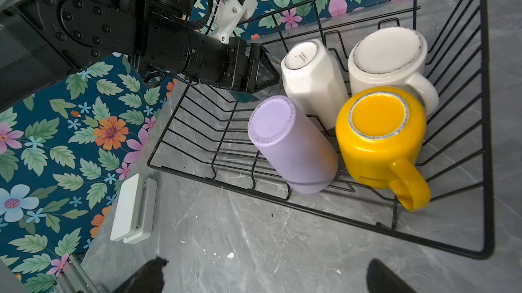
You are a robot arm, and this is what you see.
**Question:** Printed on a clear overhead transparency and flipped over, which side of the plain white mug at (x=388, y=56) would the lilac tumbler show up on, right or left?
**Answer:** right

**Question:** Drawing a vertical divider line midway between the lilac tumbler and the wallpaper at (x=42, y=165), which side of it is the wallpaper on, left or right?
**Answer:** left

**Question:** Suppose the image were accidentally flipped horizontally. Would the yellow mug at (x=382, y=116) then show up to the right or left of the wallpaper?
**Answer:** left

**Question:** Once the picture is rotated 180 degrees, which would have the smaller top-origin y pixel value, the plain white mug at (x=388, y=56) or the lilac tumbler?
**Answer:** the lilac tumbler

